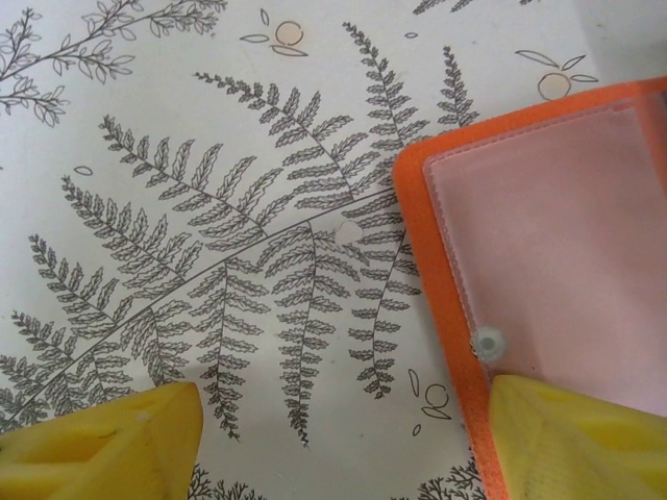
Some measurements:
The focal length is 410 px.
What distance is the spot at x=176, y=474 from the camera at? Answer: It's roughly 8.2 cm from the lens.
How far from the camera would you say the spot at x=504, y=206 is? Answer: Around 10.3 cm.
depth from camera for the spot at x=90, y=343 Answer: Around 10.7 cm.
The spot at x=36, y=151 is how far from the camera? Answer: Roughly 11.2 cm from the viewpoint.
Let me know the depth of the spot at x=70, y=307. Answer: Depth: 10.8 cm.
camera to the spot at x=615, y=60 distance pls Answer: The depth is 10.8 cm.
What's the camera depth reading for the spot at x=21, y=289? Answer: Looks like 10.9 cm.
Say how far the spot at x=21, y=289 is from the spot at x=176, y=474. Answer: Roughly 6.9 cm in a straight line.
